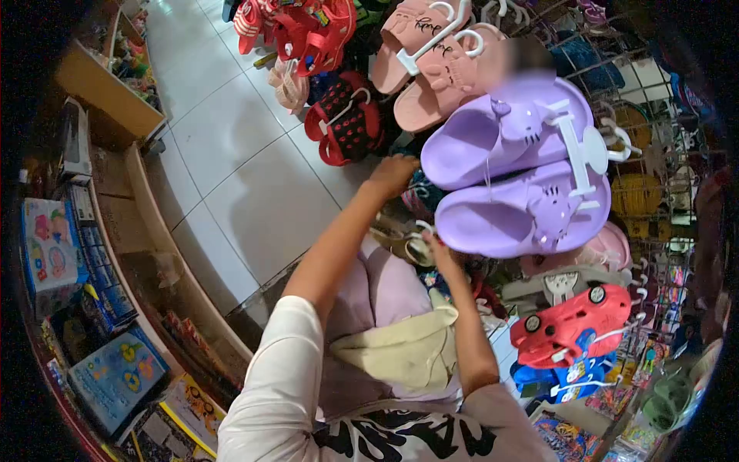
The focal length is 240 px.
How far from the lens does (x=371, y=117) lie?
18.13 inches

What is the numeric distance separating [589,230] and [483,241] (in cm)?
14.4

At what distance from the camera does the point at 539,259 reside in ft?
1.139

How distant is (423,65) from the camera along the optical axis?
22.4cm

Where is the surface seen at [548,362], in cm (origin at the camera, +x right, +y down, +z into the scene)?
(26.6, 19.2, 25.5)

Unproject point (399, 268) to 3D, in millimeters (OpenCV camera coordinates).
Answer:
(38, 49, 380)

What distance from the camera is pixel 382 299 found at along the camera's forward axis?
0.374 m

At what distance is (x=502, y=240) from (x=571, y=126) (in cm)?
16.4

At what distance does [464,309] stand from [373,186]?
25.7cm

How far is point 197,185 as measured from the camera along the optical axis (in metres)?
0.726

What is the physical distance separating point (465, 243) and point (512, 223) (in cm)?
6.8

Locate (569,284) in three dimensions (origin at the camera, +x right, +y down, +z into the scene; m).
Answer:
(0.256, 0.060, 0.230)

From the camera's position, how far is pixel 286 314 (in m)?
0.224

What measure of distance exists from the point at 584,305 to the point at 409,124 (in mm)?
364

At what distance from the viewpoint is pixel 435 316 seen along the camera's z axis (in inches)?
14.26

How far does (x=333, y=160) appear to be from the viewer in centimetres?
61.8

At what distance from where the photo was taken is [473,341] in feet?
1.149

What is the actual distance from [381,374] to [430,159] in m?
0.308
